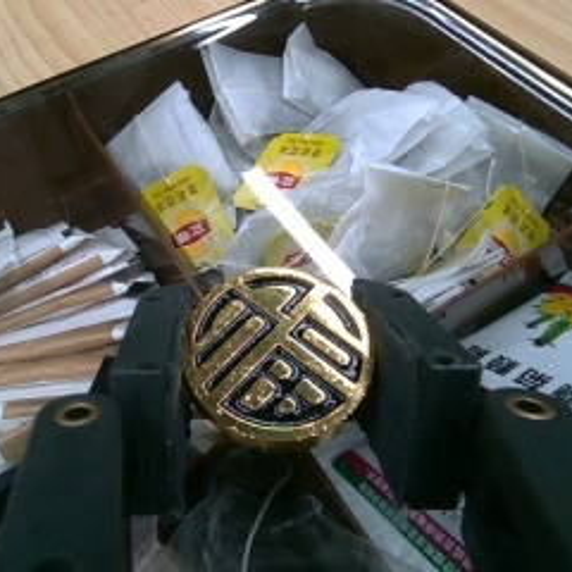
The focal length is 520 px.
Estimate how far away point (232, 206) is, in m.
0.17
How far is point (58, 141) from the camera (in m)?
0.18
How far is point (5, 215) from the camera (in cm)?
18.7
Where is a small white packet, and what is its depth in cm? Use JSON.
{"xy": [320, 82], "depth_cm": 18.7}
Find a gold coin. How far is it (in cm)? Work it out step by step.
Position in the image: (277, 361)
Opposite edges: (278, 270), (278, 449)
Apparent span = 449 − 270 = 179 px
Actual span ≈ 3.2 cm
Distance from the camera = focal length × actual span ÷ apparent span = 520 × 3.2 ÷ 179 = 9.3 cm
